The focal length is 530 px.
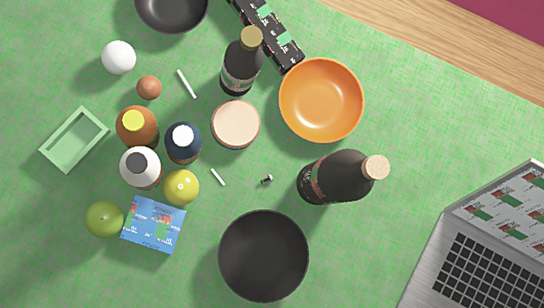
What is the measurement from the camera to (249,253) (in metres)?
0.912

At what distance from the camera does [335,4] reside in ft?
6.205

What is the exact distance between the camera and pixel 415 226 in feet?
3.180

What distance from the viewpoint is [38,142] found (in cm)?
88.2

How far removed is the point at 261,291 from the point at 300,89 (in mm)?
359

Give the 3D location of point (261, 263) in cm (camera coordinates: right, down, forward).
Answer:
(-1.8, 18.8, 91.3)

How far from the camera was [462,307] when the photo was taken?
95.2cm

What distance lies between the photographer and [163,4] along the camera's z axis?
0.941 m

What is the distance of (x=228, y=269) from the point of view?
88.6cm

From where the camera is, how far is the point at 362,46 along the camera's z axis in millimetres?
995

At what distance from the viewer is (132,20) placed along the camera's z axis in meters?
0.933

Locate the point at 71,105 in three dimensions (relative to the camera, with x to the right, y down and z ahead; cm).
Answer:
(-34.4, -8.3, 89.8)

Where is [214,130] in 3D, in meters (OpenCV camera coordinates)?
(-0.097, -0.039, 0.898)

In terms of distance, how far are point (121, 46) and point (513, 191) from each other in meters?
0.666
